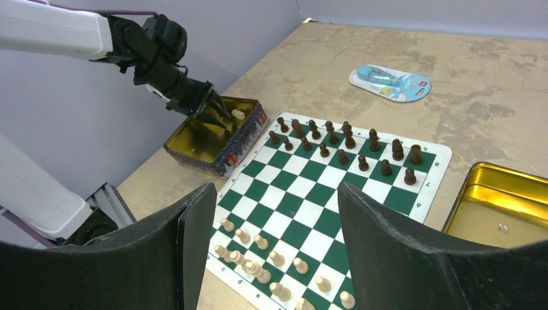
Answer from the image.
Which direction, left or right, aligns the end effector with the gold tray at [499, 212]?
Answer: right
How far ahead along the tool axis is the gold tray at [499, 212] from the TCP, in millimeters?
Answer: 79 mm
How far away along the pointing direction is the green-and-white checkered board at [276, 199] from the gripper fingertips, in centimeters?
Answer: 16.0 cm
